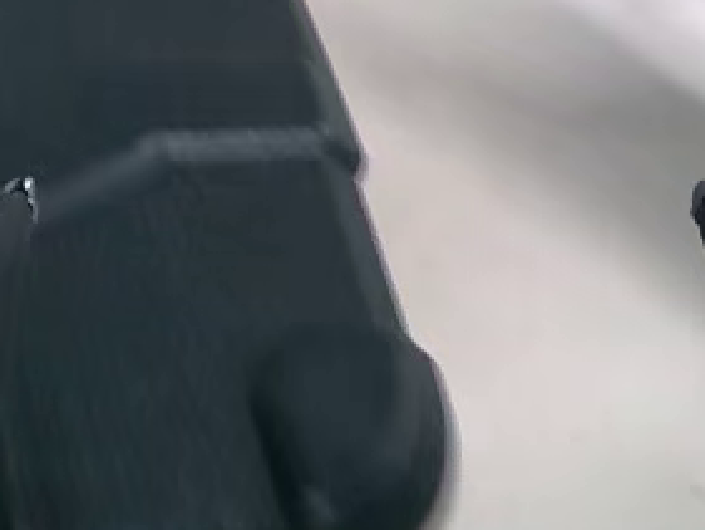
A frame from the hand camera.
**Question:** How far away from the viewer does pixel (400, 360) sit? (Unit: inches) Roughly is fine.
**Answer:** 5 inches

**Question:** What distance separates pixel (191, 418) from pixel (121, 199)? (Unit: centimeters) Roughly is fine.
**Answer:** 3 centimeters

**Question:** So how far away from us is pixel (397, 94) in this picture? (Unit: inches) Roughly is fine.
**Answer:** 10 inches

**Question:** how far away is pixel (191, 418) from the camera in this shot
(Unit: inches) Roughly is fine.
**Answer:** 4 inches

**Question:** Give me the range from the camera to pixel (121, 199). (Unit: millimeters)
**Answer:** 116 millimeters

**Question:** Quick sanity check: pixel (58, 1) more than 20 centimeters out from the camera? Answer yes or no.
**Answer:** no

